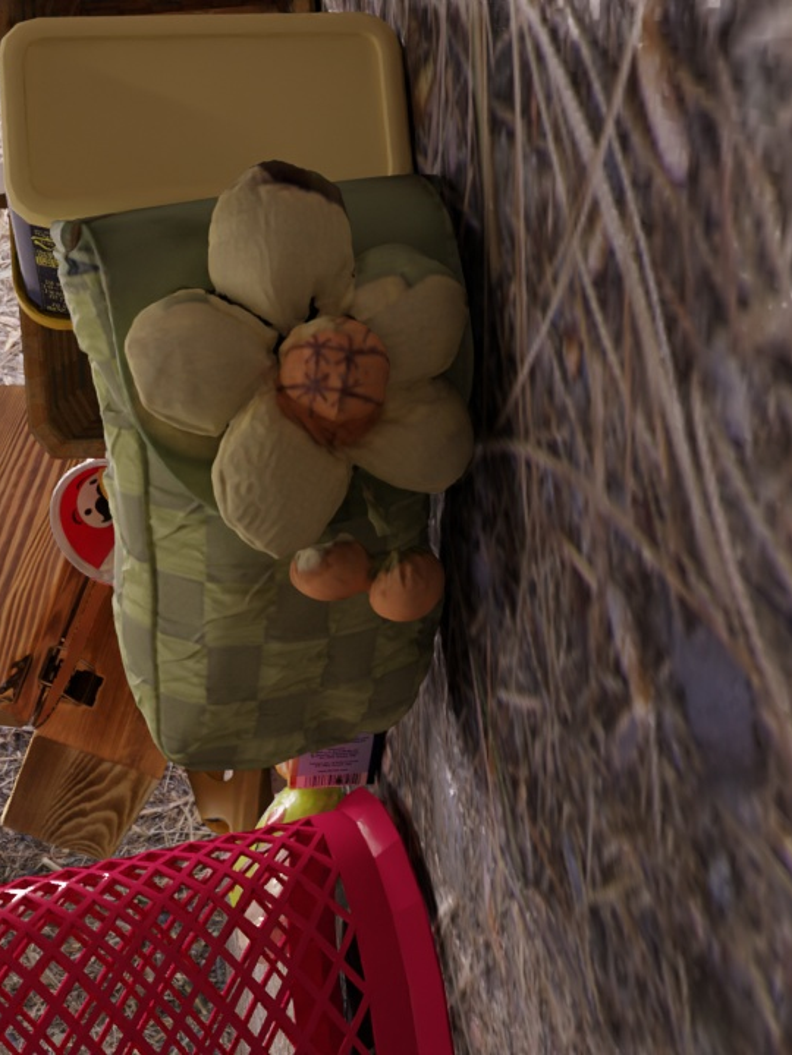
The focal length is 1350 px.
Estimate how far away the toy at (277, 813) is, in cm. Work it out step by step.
Endpoints: (315, 786), (237, 958)
Real size ≈ 9.7 cm
Size in the image = √((315 − 237)² + (958 − 786)²) = 189 px
Distance = focal length × real size ÷ size in the image = 1350 × 9.7 ÷ 189 = 69.3 cm
